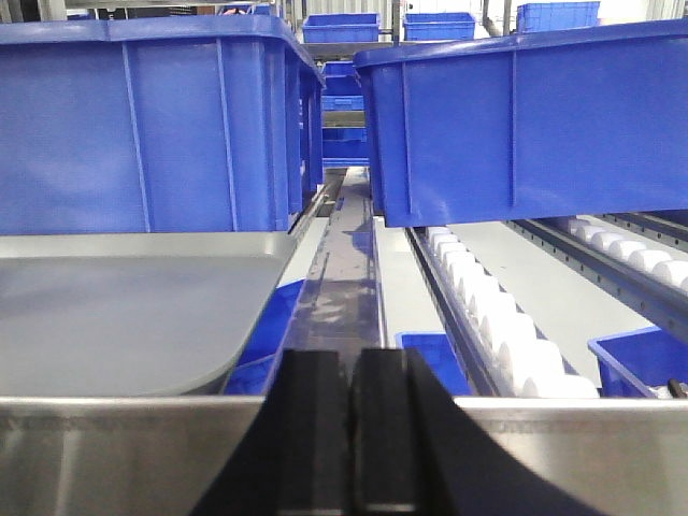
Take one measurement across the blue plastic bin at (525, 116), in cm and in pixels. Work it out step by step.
Physical span ≈ 16.8 cm
Edges: (520, 35), (533, 217)
Span in the image = √((533 - 520)² + (217 - 35)²) = 182 px
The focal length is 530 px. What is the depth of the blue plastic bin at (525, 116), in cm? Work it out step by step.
Depth = focal length × physical span / span in the image = 530 × 16.8 / 182 = 48.9 cm
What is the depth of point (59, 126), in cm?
39.3
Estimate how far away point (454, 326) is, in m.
0.34
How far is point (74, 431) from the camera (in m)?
0.17
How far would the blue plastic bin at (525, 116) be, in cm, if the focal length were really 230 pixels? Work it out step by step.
Depth = focal length × physical span / span in the image = 230 × 16.8 / 182 = 21.2 cm
